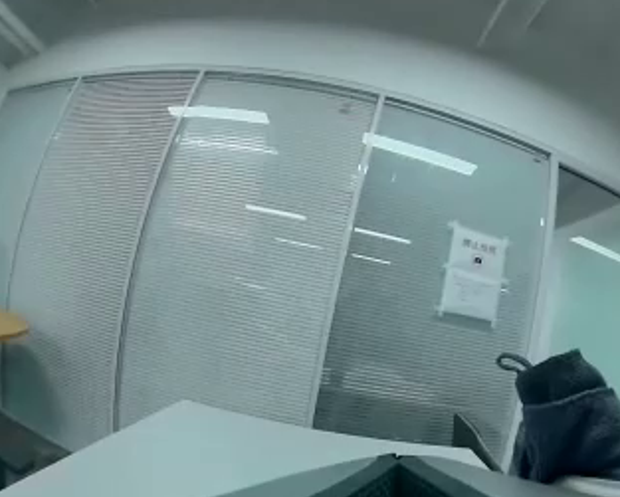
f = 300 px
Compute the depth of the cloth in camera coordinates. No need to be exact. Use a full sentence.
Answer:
The distance between the camera and the cloth comes out to 8 cm.
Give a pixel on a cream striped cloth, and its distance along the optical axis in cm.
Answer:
I don't see a cream striped cloth.
